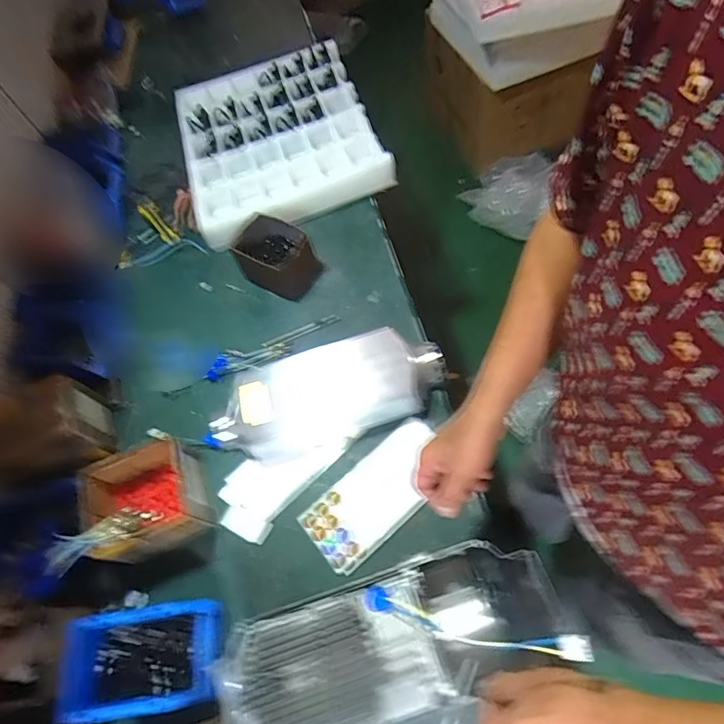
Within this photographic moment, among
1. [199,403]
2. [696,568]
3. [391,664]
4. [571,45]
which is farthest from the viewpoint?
[571,45]

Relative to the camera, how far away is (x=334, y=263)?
939mm

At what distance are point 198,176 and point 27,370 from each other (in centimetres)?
52.1

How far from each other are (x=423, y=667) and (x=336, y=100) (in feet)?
3.773

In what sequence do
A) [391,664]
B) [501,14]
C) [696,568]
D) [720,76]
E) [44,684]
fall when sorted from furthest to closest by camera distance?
[501,14], [44,684], [391,664], [696,568], [720,76]

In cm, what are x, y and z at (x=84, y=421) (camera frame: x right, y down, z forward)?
(-45.2, 9.6, 74.3)

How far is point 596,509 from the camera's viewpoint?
0.390 meters

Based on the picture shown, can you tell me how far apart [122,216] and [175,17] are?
0.962m

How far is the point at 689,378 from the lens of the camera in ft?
0.767

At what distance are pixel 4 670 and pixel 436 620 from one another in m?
0.585

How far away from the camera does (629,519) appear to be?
0.347m

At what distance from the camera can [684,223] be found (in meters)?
0.222

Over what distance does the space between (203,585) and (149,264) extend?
0.658 meters

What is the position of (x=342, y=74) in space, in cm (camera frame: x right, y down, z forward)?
(-5.0, -74.2, 118.2)

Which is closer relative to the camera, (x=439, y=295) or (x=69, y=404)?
(x=69, y=404)

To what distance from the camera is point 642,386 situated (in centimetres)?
27.3

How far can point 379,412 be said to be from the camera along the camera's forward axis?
73.5 centimetres

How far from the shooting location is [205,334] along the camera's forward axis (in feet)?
3.044

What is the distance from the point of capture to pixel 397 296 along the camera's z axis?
2.918 ft

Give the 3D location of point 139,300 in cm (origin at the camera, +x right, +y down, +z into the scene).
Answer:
(-46.2, -12.8, 95.0)

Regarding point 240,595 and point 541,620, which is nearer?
point 541,620

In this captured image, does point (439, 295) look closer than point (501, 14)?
No

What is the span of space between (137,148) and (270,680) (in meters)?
1.185
